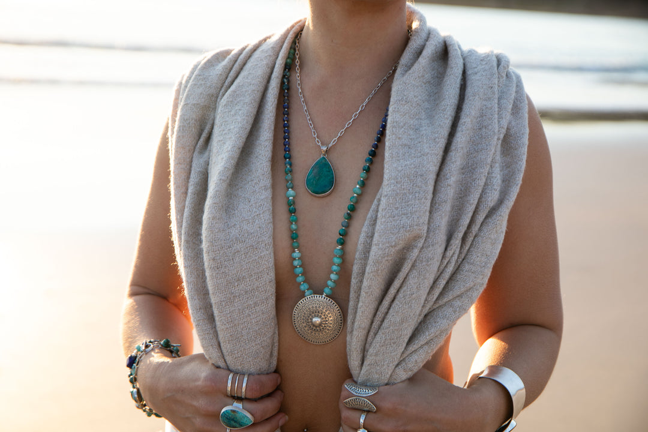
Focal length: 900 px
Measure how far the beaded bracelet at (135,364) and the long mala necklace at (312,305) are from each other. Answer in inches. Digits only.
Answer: 8.3
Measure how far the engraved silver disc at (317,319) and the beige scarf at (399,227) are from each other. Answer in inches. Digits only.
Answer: 5.1
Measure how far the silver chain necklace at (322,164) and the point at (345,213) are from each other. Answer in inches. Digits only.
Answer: 2.5
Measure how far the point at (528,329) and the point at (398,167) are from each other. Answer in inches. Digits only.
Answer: 9.3
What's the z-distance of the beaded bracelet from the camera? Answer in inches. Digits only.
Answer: 38.0
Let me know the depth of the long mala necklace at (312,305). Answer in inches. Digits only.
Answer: 35.7
